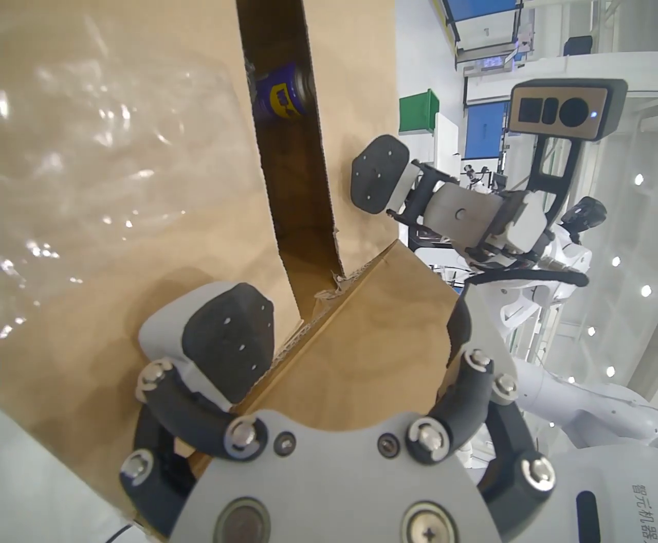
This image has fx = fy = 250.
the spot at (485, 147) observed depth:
6.12 m
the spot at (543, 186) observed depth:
0.20 m
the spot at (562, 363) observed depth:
5.09 m
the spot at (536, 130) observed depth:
0.17 m
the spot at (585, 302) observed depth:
4.92 m
